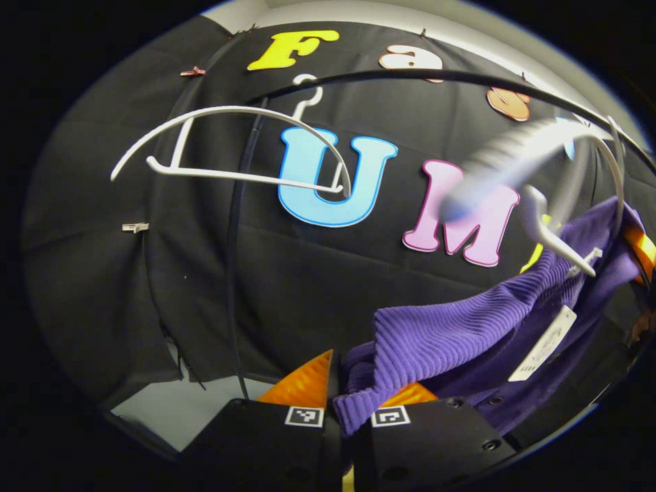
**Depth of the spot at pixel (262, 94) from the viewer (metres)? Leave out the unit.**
0.268

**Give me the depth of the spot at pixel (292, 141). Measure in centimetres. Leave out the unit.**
54.3

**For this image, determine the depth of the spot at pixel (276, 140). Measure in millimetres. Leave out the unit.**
555

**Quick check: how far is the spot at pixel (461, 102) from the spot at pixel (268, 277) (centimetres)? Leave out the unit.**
89.6

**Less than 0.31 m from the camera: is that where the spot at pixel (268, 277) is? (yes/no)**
no

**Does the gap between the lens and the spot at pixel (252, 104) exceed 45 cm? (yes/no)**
no

